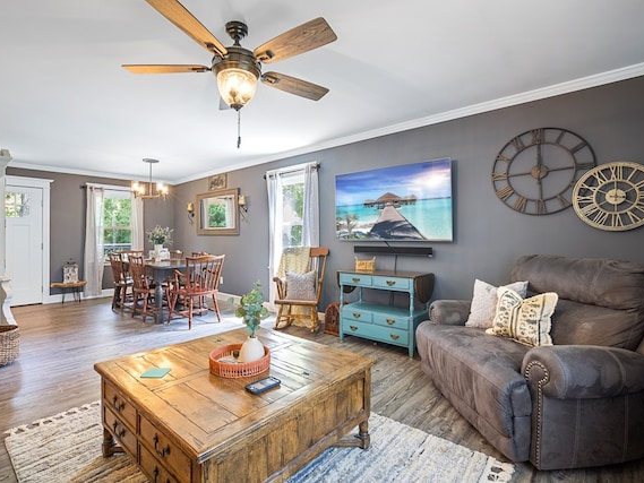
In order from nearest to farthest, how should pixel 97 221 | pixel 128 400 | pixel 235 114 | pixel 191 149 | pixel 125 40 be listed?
1. pixel 128 400
2. pixel 125 40
3. pixel 235 114
4. pixel 191 149
5. pixel 97 221

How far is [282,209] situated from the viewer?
5175 millimetres

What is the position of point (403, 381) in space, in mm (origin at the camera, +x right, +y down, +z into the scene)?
(678, 1172, 2803)

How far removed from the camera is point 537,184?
3.04 meters

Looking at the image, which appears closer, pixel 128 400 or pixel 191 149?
pixel 128 400

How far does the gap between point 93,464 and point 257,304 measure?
1.23 m

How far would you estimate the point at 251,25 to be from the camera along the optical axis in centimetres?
203

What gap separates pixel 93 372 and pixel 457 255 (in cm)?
366

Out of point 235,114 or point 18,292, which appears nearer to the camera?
point 235,114

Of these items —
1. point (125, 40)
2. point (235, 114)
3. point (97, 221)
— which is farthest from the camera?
point (97, 221)

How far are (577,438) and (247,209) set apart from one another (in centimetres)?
505

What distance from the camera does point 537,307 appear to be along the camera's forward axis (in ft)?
7.60

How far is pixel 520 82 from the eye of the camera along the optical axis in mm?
2836

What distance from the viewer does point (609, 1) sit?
189 cm

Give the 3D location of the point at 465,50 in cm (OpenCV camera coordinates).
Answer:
(99, -133, 234)

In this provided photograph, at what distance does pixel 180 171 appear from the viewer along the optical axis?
647 cm

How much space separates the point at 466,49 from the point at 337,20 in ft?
3.17

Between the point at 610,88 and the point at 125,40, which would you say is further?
the point at 610,88

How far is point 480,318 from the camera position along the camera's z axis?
8.75 feet

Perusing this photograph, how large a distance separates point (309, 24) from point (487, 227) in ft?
8.58

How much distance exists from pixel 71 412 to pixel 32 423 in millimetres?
209

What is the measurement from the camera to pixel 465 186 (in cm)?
346

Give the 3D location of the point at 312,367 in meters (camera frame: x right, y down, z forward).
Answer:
(-0.05, 0.68, 1.82)
